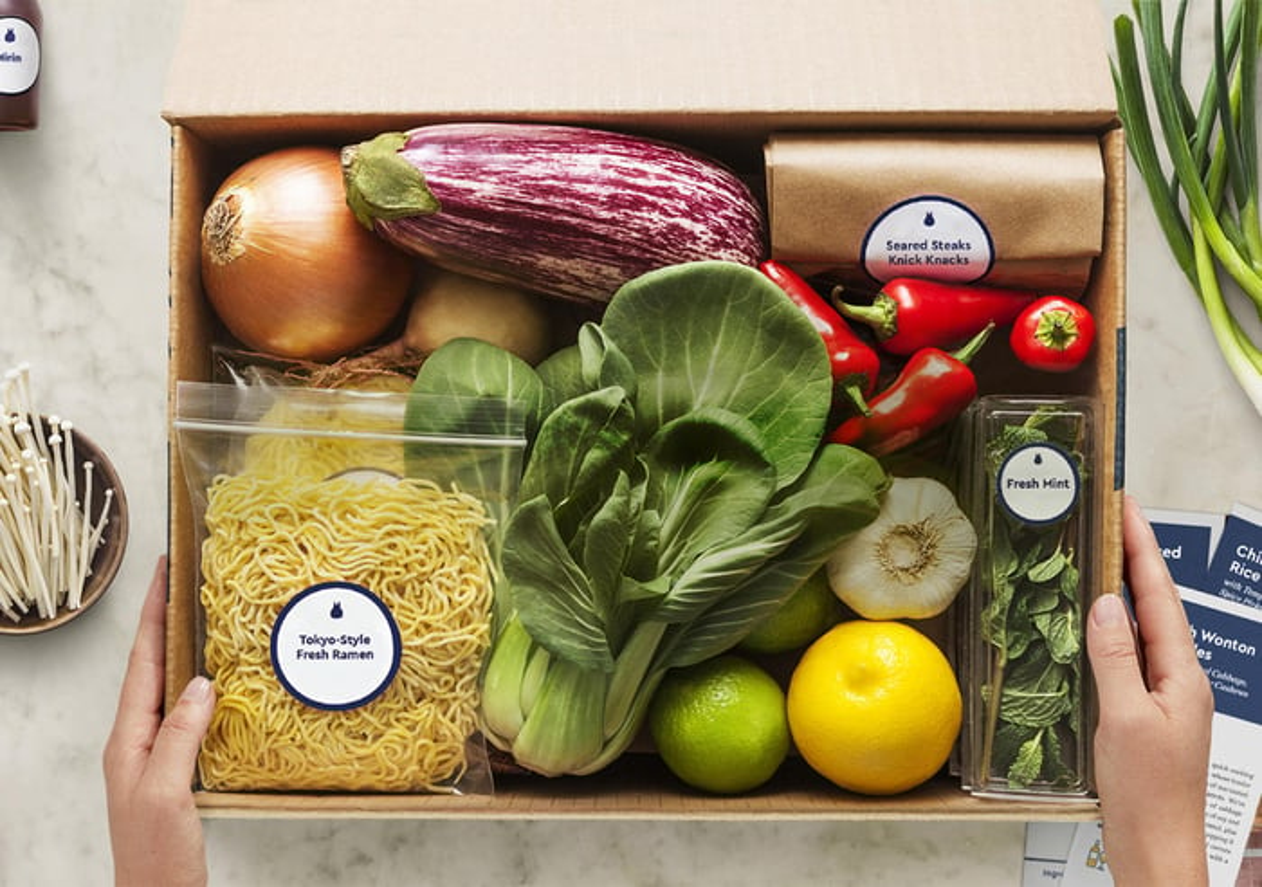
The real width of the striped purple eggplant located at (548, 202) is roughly 67 millimeters.
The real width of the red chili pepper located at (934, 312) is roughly 28 millimeters.
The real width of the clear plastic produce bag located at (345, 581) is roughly 159 millimeters.
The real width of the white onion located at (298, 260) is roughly 89 millimeters.
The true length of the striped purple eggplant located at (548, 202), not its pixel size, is 169 millimeters.
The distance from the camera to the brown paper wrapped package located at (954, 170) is 700 millimeters.
